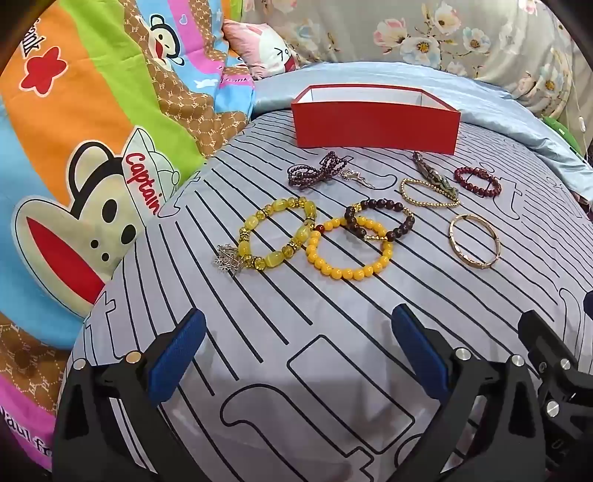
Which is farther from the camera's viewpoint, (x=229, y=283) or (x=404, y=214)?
(x=404, y=214)

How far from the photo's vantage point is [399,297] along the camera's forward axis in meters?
0.13

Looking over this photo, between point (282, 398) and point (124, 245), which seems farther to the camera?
point (124, 245)

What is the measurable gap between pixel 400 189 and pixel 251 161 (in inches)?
7.46

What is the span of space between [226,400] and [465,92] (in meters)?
1.00

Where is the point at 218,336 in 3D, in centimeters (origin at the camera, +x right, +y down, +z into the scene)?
(-5.0, 6.1, 13.1)

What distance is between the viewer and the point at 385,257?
15.2cm

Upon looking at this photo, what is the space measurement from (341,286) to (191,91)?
0.51 metres

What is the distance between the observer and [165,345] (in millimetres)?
76

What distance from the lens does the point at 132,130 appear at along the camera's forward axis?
20.1cm

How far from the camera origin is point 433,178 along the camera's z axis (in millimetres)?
208

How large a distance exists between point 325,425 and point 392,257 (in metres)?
0.12

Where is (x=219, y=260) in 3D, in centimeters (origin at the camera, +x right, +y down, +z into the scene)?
(-6.2, 1.6, 17.6)

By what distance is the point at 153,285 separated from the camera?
165 mm

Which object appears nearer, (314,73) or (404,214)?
(404,214)

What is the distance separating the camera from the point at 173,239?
20.0 centimetres

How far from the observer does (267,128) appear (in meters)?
0.38

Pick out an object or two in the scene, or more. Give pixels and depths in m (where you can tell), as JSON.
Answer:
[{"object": "open red box", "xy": [376, 124], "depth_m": 0.251}, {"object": "dark bead bracelet", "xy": [380, 219]}, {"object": "striped grey bedsheet", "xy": [334, 334], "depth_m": 0.125}, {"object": "cartoon monkey blanket", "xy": [93, 156]}, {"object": "yellow bead bracelet", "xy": [348, 247]}, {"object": "gold bangle", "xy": [474, 241]}]
